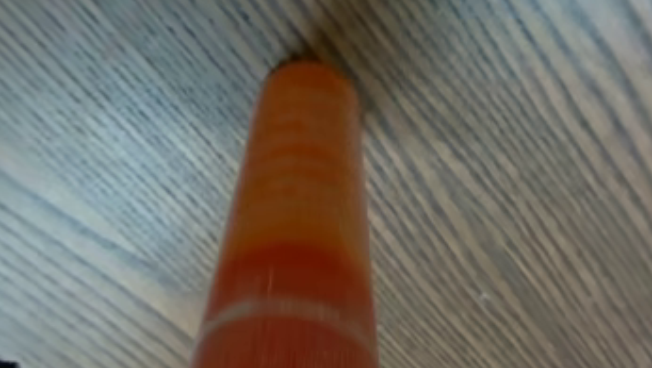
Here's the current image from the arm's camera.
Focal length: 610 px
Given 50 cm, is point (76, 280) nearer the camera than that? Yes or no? Yes.
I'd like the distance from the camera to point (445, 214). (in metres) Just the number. 0.179
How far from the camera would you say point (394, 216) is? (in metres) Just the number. 0.180
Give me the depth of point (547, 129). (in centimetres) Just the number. 16.4
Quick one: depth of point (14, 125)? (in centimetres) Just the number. 16.6
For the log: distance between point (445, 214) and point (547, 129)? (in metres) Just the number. 0.036
